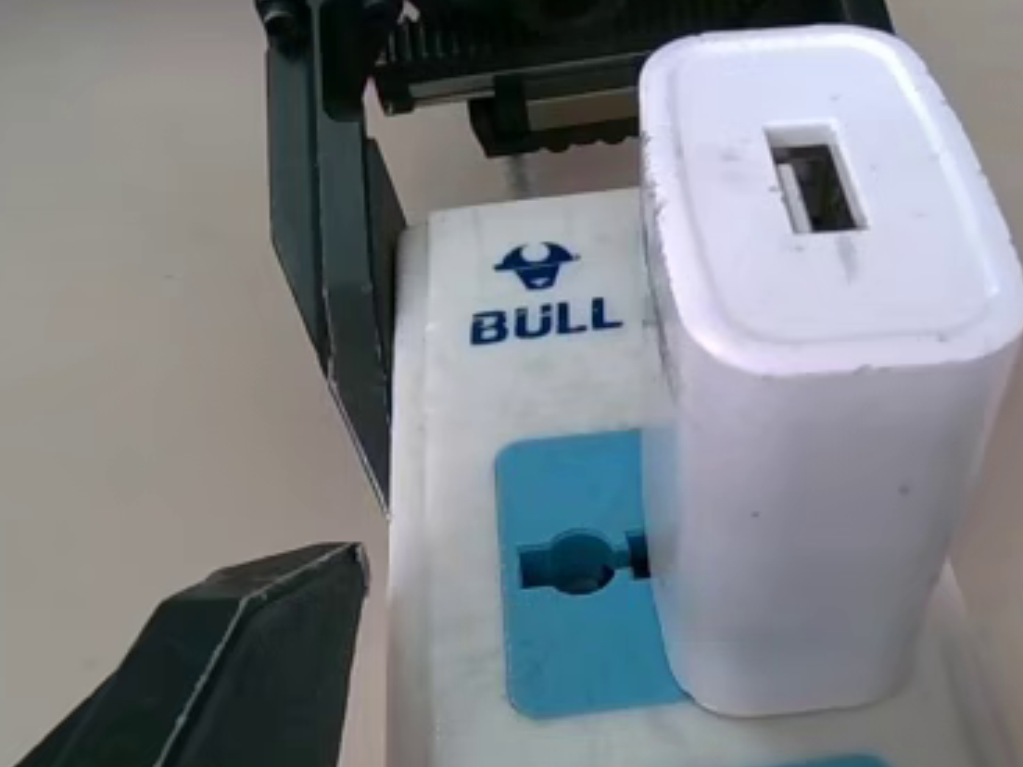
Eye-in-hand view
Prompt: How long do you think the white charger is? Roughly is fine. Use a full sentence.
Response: Physically, the white charger is about 6 centimetres in length.

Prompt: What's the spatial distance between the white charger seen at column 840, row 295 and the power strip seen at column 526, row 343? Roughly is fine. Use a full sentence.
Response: Taking depth into account, the white charger seen at column 840, row 295 and the power strip seen at column 526, row 343 are 5 centimetres apart.

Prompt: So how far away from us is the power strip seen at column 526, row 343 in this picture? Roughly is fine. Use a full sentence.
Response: Looking through the camera, the power strip seen at column 526, row 343 is about 13 centimetres away.

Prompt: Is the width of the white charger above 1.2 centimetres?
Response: Yes.

